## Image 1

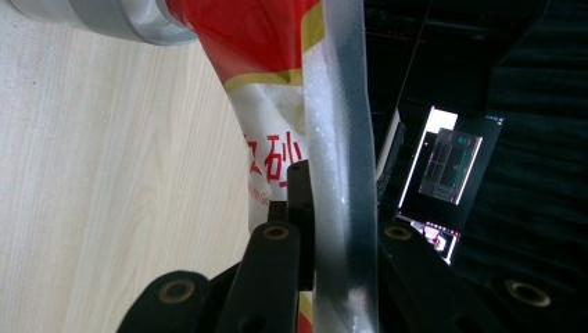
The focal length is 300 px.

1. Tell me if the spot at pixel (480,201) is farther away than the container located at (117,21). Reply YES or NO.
YES
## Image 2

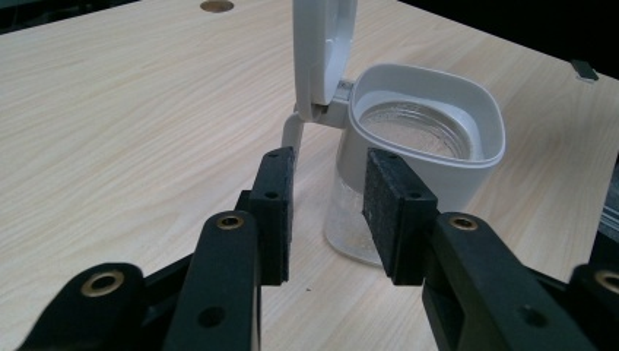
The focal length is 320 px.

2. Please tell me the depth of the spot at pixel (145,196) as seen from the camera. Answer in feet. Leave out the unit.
0.8
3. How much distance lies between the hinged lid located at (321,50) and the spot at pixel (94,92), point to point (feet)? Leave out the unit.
1.0
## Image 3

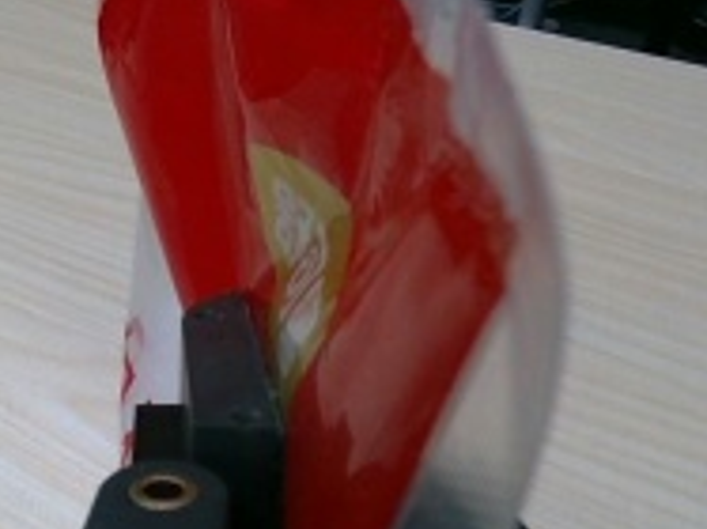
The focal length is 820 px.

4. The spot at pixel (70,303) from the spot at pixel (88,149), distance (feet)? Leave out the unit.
0.4
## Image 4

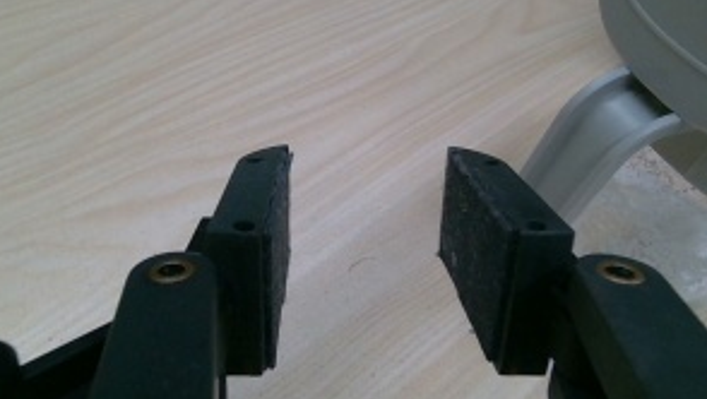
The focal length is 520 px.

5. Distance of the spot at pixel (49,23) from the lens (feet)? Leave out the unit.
0.9
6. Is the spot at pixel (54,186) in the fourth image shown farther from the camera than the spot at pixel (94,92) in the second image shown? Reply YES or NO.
NO
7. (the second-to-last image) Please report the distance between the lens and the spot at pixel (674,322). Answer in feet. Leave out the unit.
1.1
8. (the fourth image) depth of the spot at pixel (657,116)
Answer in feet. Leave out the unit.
0.5
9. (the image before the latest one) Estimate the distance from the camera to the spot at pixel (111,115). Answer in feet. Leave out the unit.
1.4
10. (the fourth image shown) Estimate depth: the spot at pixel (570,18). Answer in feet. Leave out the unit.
1.1
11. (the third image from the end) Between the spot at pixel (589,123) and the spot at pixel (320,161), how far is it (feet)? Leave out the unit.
1.0
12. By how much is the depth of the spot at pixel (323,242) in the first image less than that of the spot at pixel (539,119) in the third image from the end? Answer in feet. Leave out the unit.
0.9
